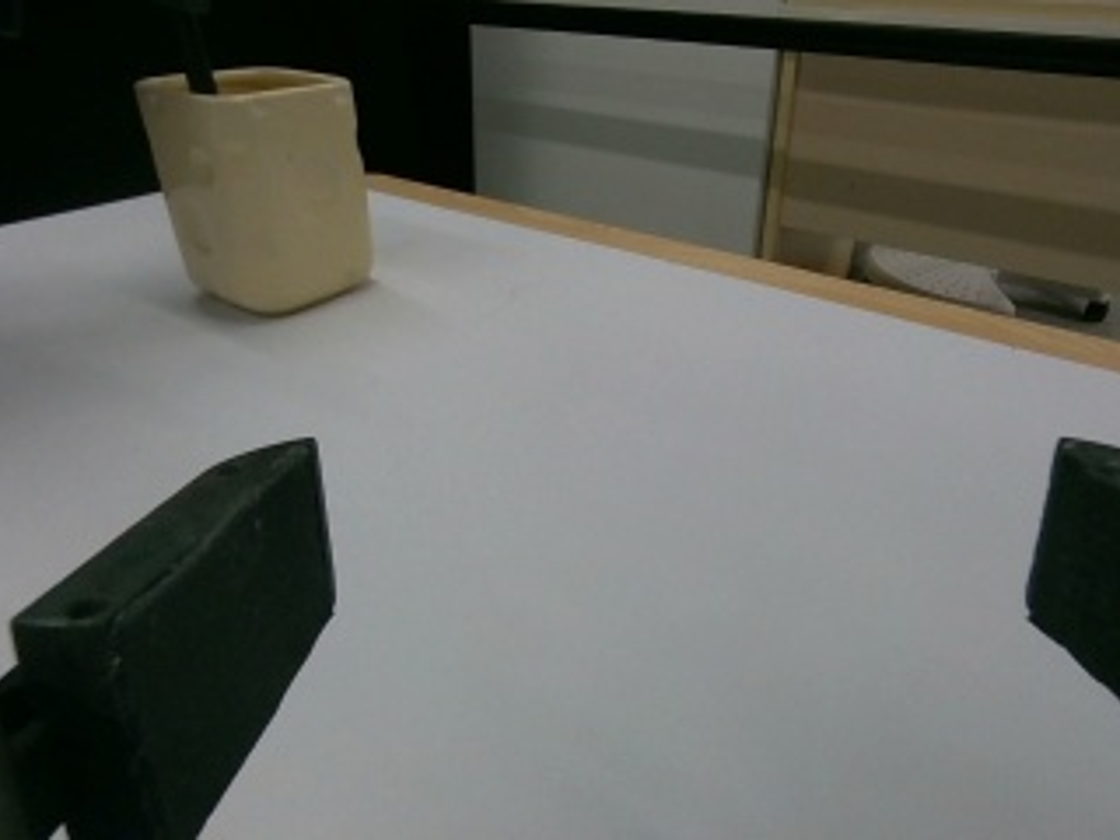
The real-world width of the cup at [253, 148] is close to 9.5 centimeters.
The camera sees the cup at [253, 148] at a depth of 35.1 centimeters.
